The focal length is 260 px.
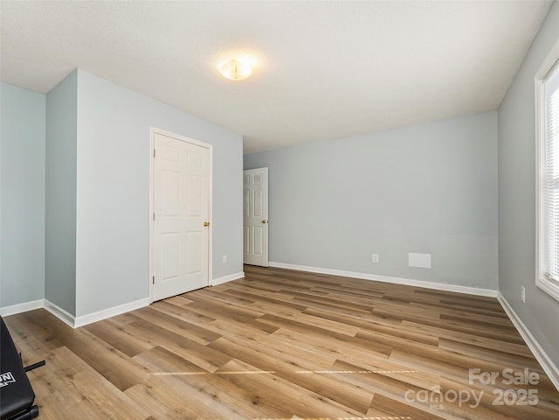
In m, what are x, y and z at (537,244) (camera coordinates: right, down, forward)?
(2.02, 0.27, 2.03)

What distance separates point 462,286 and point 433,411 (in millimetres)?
2907

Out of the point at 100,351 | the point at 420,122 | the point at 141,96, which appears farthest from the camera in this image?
the point at 420,122

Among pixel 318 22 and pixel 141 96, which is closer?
pixel 318 22

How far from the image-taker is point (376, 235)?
4441 millimetres

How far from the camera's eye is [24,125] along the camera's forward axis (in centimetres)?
300

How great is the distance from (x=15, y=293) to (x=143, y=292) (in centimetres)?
134

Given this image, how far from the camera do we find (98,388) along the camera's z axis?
1646 millimetres

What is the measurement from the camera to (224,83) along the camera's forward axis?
9.42ft

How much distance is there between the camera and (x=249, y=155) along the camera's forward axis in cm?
614

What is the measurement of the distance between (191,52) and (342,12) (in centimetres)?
132

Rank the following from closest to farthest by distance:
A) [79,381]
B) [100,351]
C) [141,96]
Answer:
1. [79,381]
2. [100,351]
3. [141,96]

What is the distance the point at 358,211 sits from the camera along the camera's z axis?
4617 millimetres

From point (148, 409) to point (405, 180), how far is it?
4.22 meters

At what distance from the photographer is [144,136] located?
3.19 m

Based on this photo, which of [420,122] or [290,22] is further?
[420,122]

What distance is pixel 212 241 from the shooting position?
13.4 ft

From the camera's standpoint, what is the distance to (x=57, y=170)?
2902 millimetres

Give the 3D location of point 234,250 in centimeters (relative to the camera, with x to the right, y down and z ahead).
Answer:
(-79, 71, 454)

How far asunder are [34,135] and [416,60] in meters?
4.25

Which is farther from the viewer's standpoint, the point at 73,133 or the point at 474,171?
the point at 474,171

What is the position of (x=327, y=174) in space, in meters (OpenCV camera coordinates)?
(0.91, -0.68, 4.98)

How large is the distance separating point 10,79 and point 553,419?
522 centimetres
